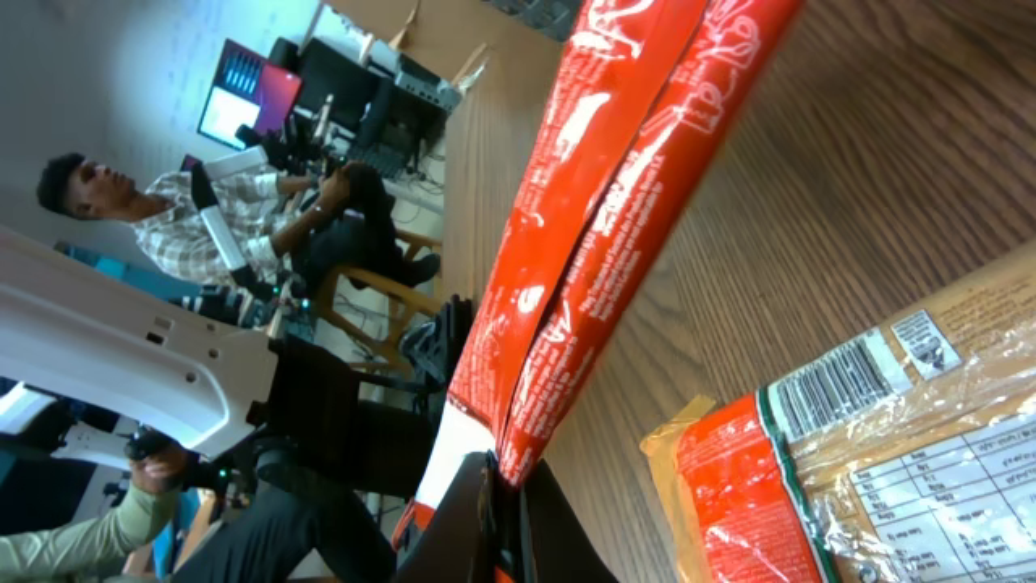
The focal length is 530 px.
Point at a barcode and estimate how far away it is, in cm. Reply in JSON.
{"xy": [853, 374], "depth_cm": 17.3}
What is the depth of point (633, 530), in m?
0.255
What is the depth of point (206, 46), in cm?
317.9
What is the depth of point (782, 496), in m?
0.174
